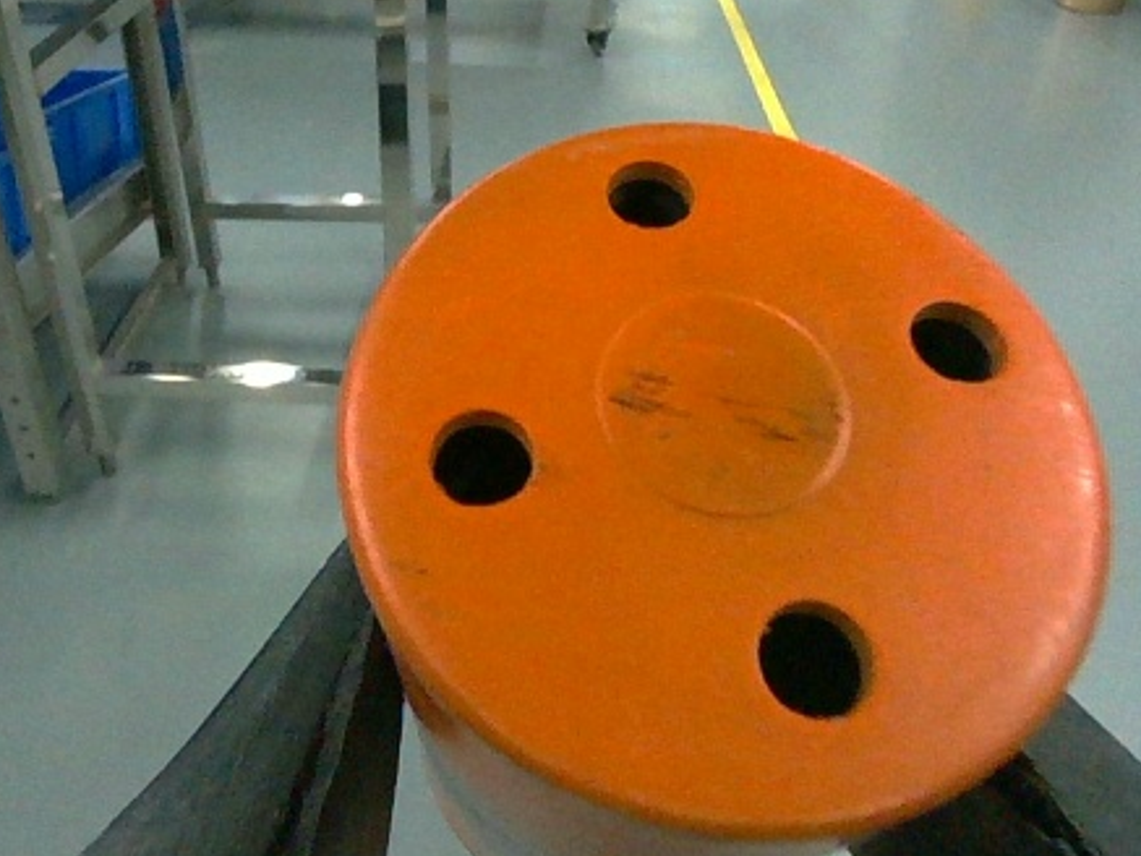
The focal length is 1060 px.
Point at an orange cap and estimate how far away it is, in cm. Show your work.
Pixel: (724, 486)
Edges: (361, 329), (1086, 640)
Apparent size = √((1086 − 361)² + (640 − 329)²) = 789 px
Real size ≈ 5.0 cm
Distance = focal length × real size / apparent size = 1060 × 5.0 / 789 = 6.7 cm
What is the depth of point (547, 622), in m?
0.064
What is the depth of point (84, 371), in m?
1.516
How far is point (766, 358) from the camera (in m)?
0.065
